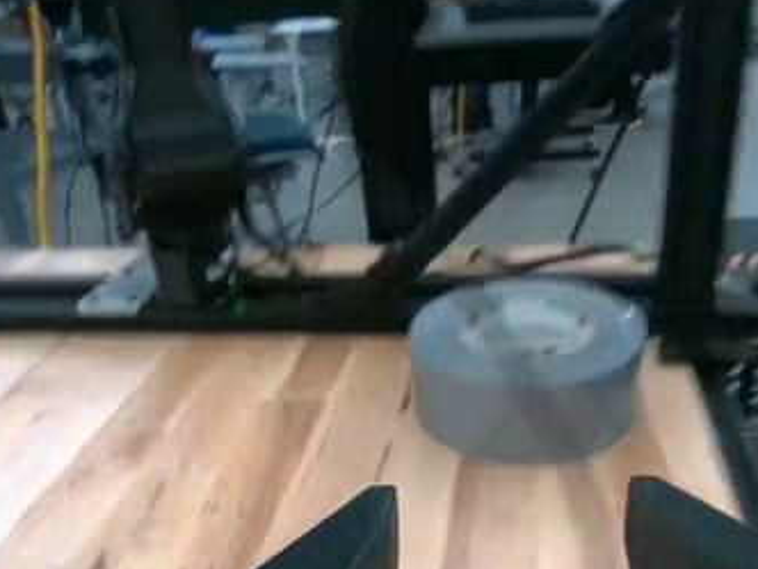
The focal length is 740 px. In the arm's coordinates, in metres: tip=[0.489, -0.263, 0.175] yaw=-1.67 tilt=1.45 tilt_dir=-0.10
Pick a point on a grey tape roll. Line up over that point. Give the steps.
Grey tape roll: at (528, 369)
Going straight down, the gripper lands: below the image
Offset right in the image ≈ 0.028 m
Offset up in the image ≈ 0.276 m
Image right, in the arm's axes = (cos(yaw), sin(yaw)) = (cos(-1.67), sin(-1.67)) = (-0.099, -0.995)
Image up, in the arm's axes = (-sin(yaw), cos(yaw)) = (0.995, -0.099)
Move = offset right * image right + offset up * image up = 0.028 * (-0.099, -0.995) + 0.276 * (0.995, -0.099) = (0.272, -0.055) m
New position = tip + move = (0.489, -0.263) + (0.272, -0.055) = (0.761, -0.318) m
Distance to move = sqrt(0.272^2 + (-0.055)^2) = 0.278 m
Lined up before the move (within 0.02 m)? 0.278 >= 0.02, so no
